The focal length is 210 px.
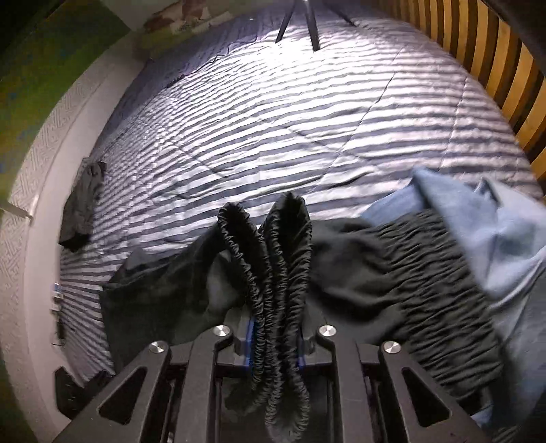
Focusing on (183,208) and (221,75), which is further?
(221,75)

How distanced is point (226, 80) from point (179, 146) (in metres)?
0.187

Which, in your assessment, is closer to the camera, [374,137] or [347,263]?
[347,263]

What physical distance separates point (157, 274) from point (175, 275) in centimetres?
3.7

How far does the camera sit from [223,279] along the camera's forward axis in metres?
0.160

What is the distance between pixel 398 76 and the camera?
0.796 ft

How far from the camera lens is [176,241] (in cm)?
27.6

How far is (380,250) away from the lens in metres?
0.128

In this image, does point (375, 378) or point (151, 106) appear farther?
point (151, 106)

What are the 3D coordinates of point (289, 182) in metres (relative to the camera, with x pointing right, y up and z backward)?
(0.018, 0.059, -0.236)

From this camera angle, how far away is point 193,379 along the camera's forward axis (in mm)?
52

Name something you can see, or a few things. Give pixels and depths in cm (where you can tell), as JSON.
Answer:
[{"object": "striped duvet", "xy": [290, 112], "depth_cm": 26.7}, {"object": "bunched elastic waistband", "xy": [269, 258], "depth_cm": 10.5}, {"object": "blue garment", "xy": [478, 218]}, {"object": "pants", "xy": [392, 283], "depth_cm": 12.5}]

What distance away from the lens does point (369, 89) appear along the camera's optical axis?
0.244 metres

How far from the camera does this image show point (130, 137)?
1.565 ft

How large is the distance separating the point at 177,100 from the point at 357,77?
1.389 ft

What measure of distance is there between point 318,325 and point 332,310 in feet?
0.173

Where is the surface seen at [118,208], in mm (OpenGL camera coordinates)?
(-348, 56, -376)

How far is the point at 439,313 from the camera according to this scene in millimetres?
101
